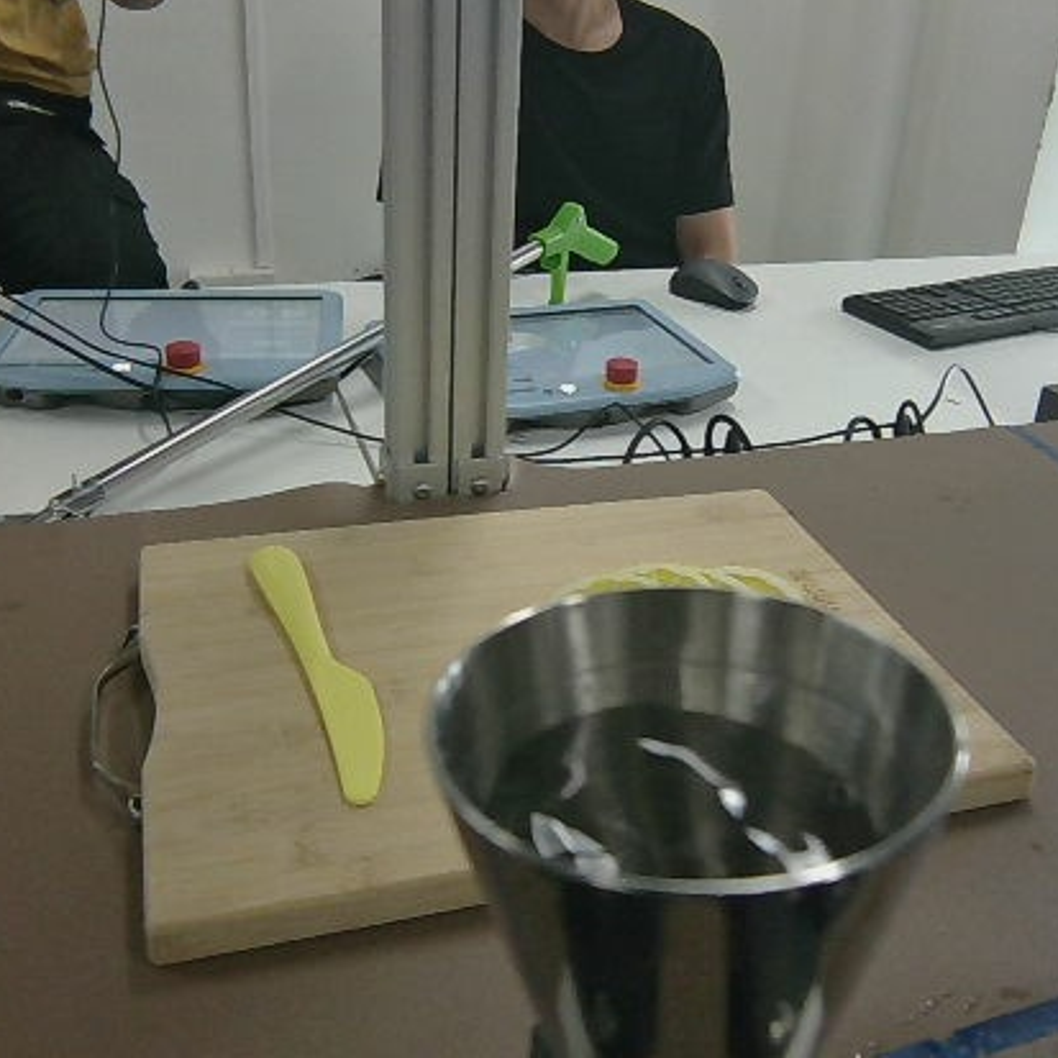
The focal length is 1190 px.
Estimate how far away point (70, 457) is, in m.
0.90
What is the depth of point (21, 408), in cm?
96.6
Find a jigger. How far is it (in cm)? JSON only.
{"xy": [698, 782], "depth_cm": 15.1}
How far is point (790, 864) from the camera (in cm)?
14.4
